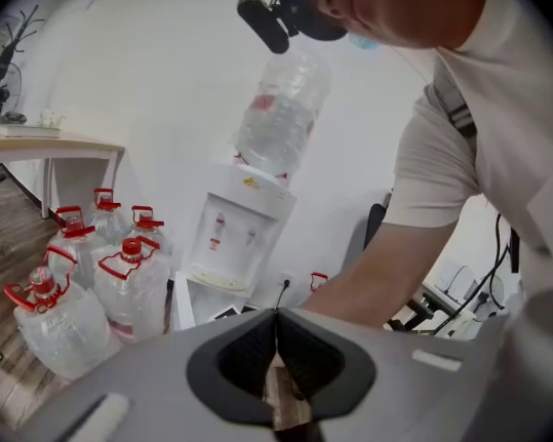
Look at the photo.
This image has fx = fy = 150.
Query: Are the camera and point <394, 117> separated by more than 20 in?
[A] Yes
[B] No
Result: A
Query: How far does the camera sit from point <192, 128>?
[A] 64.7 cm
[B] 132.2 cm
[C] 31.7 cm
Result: A
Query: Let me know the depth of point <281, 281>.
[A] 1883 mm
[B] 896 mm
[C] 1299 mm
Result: B
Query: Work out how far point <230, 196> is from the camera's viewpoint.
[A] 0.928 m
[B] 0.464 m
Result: B
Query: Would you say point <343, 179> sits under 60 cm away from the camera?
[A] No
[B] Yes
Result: A
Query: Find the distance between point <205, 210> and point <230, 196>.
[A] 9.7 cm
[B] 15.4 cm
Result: A
